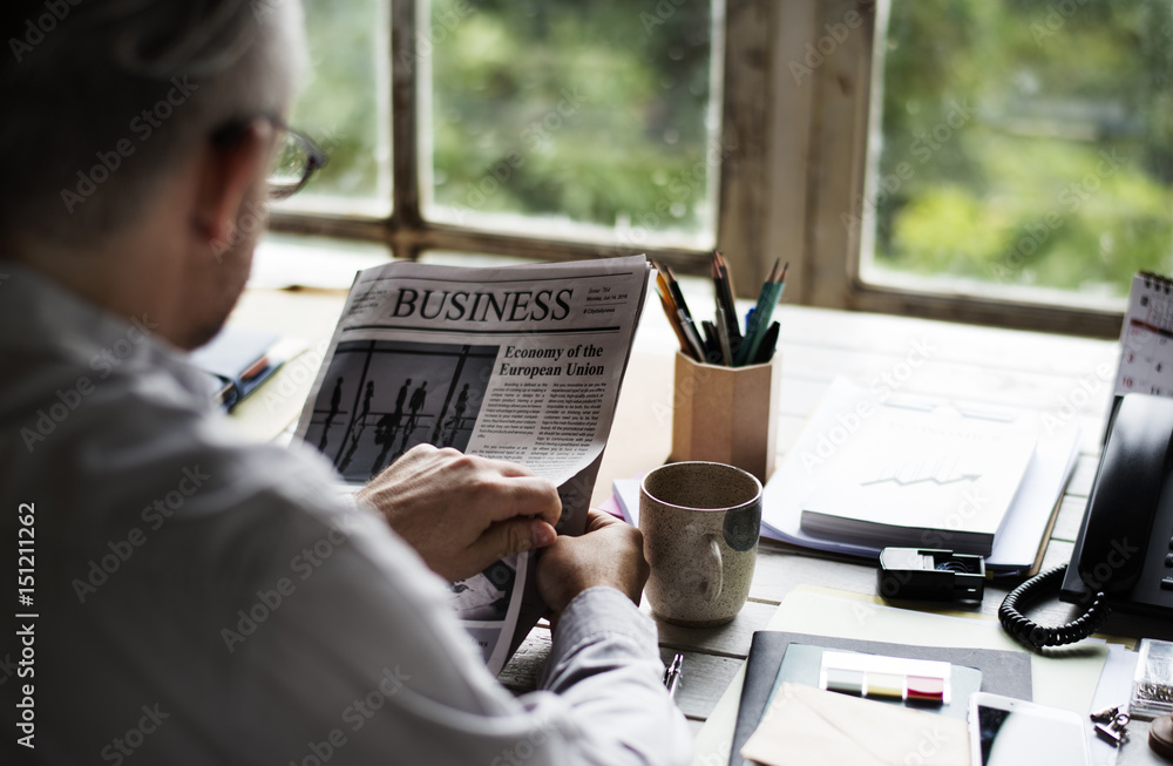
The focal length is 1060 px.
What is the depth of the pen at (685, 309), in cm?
108.1
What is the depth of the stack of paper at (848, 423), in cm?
105.8
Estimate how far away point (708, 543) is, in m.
0.847
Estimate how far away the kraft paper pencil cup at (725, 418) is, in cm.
109.0
